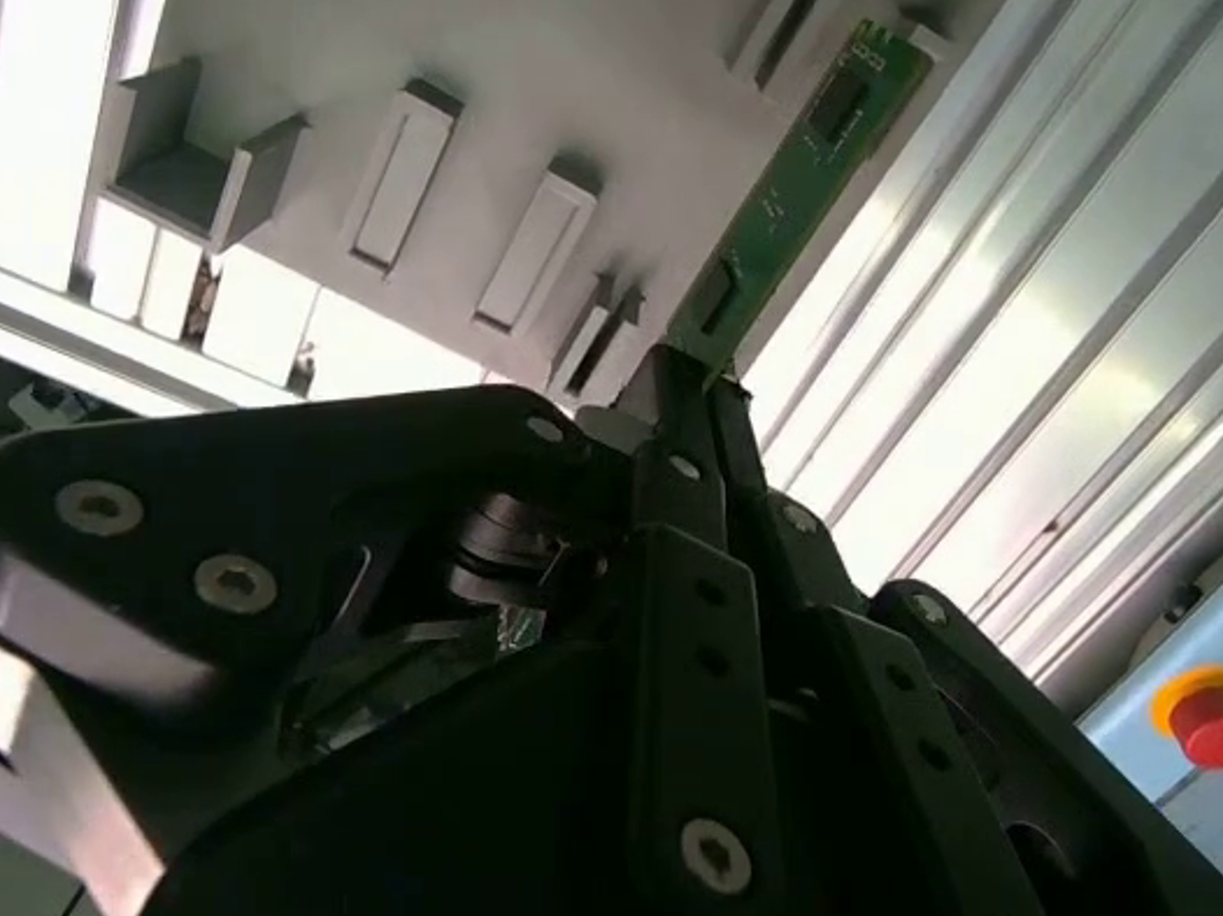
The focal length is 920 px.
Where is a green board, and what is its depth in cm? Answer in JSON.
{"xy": [873, 77], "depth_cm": 15.1}
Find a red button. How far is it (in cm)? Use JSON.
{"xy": [1219, 728], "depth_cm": 32.0}
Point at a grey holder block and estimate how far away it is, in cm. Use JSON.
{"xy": [212, 198], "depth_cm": 27.3}
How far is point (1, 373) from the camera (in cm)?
127.5
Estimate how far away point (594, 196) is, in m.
0.274
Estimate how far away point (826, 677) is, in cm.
9.5
